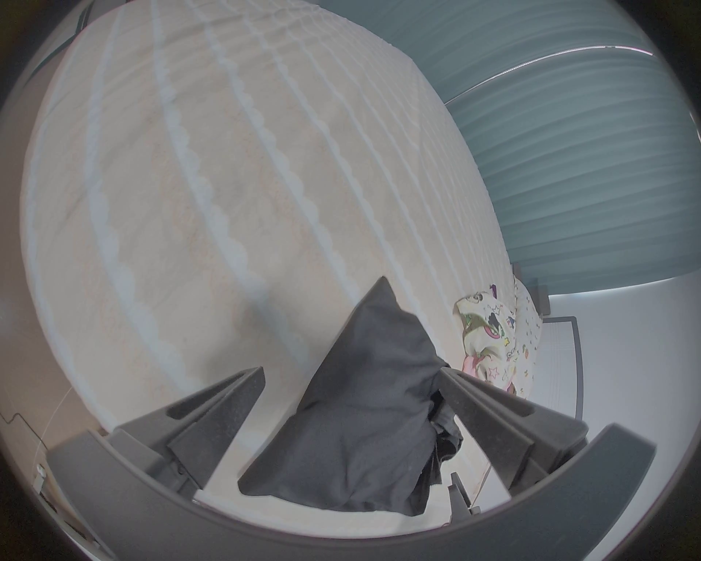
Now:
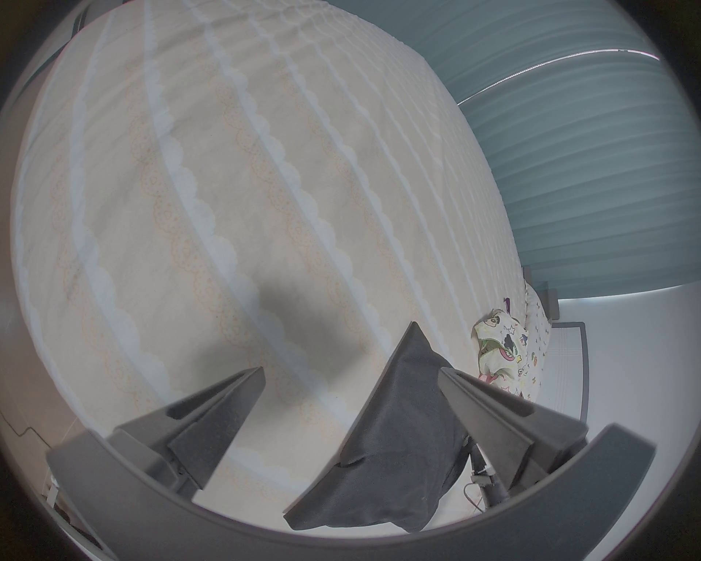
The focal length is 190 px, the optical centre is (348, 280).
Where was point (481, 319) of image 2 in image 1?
[463, 297]
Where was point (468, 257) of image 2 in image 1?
[447, 234]
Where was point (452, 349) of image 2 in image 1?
[430, 318]
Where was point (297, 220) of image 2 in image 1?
[269, 170]
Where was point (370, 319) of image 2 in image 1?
[335, 264]
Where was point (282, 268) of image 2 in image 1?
[252, 205]
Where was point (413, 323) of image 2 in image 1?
[382, 278]
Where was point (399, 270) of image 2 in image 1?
[368, 226]
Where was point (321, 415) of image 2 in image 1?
[280, 352]
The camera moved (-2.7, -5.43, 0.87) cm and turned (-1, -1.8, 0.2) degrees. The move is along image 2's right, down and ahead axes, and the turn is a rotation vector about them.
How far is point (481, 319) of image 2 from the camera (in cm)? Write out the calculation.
Same point in image 1: (463, 297)
Lens distortion: too large to triangulate
Depth by eye ≈ 35.8 cm
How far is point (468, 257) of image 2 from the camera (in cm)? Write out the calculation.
Same point in image 1: (447, 234)
Lens distortion: too large to triangulate
Depth by eye ≈ 33.7 cm
